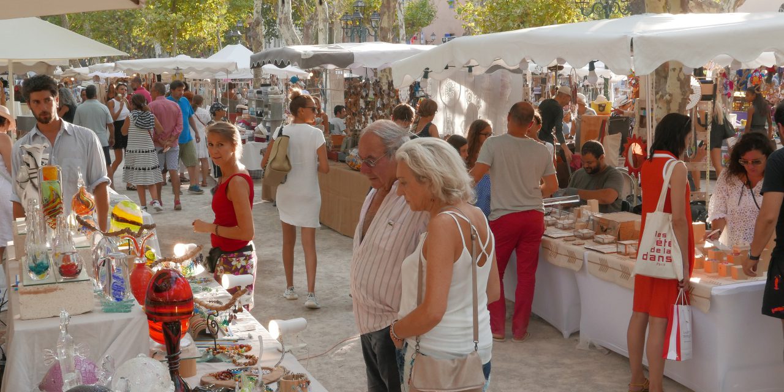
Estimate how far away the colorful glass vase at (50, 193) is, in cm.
268.2
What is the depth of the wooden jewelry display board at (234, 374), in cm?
223.4
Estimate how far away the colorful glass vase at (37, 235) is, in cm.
238.3
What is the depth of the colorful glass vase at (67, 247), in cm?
237.7
